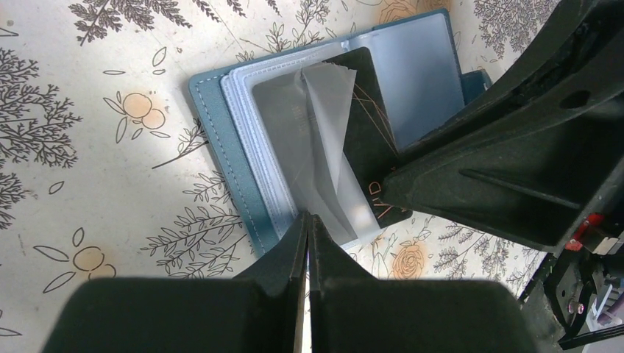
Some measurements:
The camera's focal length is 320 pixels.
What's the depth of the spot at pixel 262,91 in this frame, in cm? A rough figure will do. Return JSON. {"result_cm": 14}
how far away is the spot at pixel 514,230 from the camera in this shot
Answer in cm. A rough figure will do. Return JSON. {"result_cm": 14}
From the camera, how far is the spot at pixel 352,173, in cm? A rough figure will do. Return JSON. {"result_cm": 15}
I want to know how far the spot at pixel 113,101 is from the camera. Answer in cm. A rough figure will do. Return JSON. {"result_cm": 12}
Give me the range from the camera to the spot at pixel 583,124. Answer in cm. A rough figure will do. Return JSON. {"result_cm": 12}
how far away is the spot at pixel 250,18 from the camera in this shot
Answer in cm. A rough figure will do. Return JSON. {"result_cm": 14}
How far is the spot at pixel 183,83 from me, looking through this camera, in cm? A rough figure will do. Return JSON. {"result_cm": 13}
